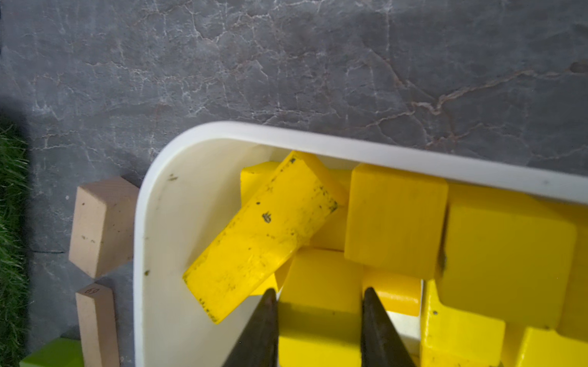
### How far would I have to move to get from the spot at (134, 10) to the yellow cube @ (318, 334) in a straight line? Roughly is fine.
22 cm or so.

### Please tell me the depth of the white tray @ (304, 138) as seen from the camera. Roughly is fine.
8 cm, roughly.

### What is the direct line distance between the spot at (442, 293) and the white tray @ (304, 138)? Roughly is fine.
Close to 6 cm.

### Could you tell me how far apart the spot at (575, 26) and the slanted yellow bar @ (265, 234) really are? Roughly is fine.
Estimated: 16 cm.

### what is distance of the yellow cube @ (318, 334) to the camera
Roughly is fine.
That's 9 cm.

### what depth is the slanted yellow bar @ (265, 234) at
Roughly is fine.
I'd say 12 cm.

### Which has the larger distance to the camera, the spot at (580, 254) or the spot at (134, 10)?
I'd go with the spot at (134, 10).

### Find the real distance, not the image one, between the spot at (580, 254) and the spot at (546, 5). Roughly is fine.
approx 10 cm

